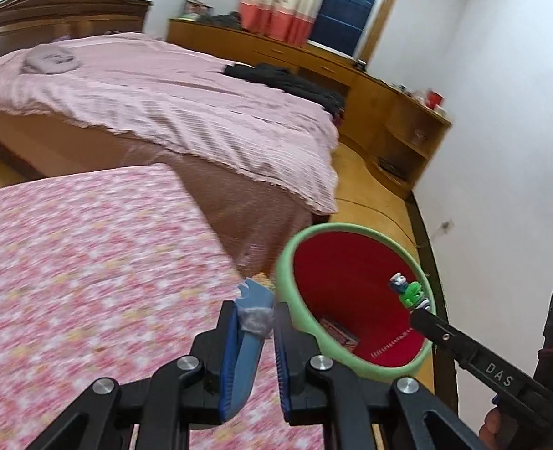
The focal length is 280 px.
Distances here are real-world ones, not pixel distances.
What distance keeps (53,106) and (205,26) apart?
2.576 meters

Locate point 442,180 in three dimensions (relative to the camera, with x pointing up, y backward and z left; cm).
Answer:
(32.3, -172.4, -118.1)

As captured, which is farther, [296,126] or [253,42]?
[253,42]

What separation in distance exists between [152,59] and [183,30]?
1683 mm

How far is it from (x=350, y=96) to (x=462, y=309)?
2308 mm

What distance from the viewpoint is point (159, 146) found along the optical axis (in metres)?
0.721

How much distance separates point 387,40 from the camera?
2.473 meters

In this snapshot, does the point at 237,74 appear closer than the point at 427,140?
Yes

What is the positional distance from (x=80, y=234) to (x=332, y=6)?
3594mm

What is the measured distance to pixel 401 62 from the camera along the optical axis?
2544 millimetres

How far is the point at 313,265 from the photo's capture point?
1.452 feet

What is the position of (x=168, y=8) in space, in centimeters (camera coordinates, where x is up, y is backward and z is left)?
(257.8, -239.1, 121.2)

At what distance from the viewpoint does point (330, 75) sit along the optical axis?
258.6 centimetres

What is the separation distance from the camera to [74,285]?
0.736 feet

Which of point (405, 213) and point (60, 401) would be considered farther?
point (405, 213)

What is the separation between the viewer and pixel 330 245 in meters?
0.432

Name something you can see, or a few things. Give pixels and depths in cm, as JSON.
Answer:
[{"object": "pink blanket", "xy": [171, 105], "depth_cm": 79.8}, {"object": "red bin", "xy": [353, 297], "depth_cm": 48.6}, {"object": "blue torn wrapper", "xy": [251, 333], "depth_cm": 10.6}, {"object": "flowered bed cover", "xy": [80, 278], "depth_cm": 23.2}, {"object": "keychain", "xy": [410, 292], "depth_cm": 20.6}]

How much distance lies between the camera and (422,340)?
1.063 ft
